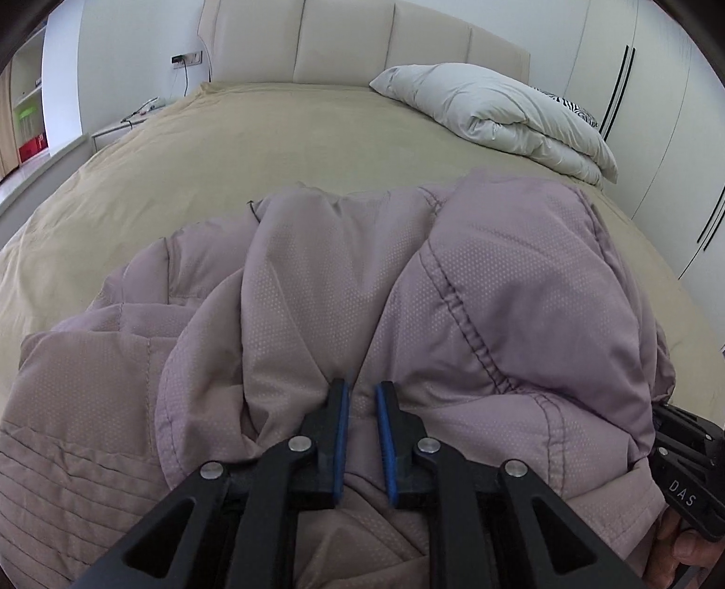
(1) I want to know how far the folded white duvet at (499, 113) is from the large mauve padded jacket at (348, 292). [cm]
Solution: 77.6 cm
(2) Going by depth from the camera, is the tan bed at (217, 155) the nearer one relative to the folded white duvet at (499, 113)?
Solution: yes
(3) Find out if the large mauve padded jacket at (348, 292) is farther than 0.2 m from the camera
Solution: no
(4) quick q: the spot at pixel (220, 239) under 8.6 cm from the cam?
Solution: no
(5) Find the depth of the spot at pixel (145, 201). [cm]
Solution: 24.0 cm
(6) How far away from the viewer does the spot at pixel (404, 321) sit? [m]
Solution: 0.115 m
